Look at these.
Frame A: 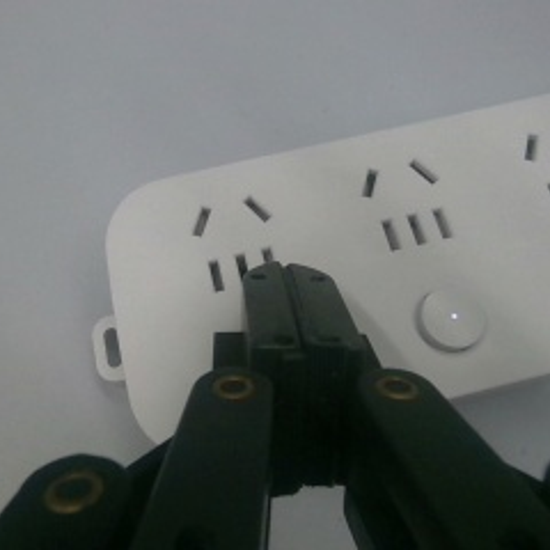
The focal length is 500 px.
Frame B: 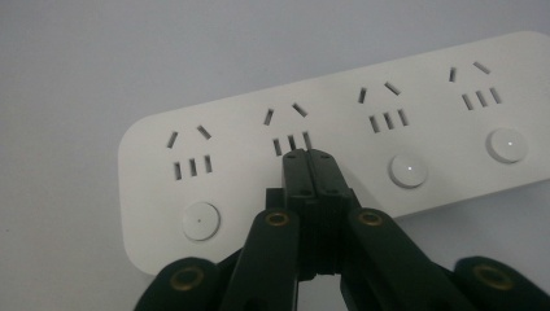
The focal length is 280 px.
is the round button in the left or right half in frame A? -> Right.
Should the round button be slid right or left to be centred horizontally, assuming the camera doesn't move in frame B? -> Left.
